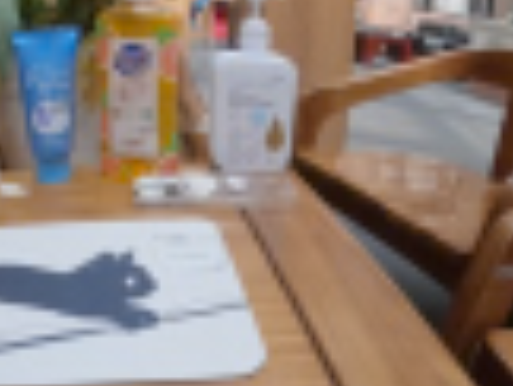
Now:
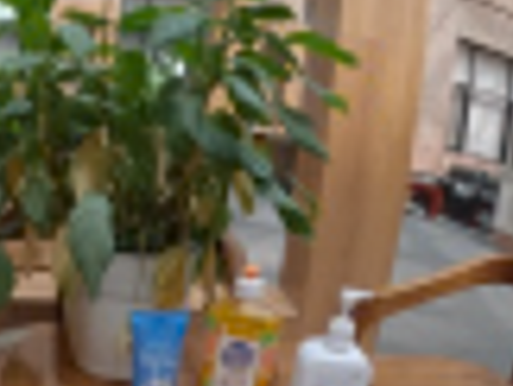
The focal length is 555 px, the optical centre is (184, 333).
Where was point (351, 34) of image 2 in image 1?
out of view
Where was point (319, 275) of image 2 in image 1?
hidden
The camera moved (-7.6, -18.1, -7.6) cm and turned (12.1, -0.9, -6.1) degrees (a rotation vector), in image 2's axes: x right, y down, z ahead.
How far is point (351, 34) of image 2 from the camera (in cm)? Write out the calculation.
Same point in image 1: out of view, so can't triangulate
Depth by eye ≈ 143.1 cm
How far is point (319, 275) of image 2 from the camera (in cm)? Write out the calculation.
Same point in image 1: hidden, so can't triangulate
Depth by eye ≈ 173.7 cm
